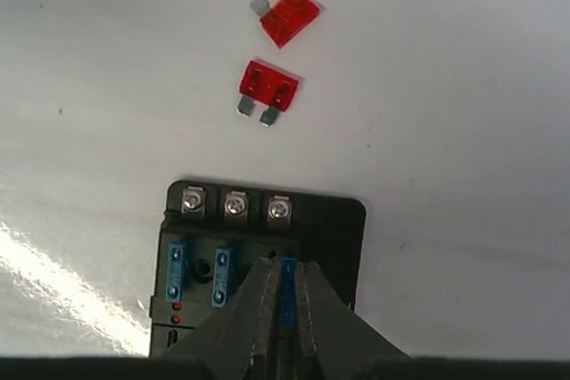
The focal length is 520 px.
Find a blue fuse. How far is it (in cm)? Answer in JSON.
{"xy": [178, 251], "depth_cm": 16.6}
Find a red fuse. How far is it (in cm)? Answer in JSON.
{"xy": [294, 11], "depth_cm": 17.7}
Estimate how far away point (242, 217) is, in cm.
17.9
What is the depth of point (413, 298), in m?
0.189
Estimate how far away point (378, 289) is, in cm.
18.9
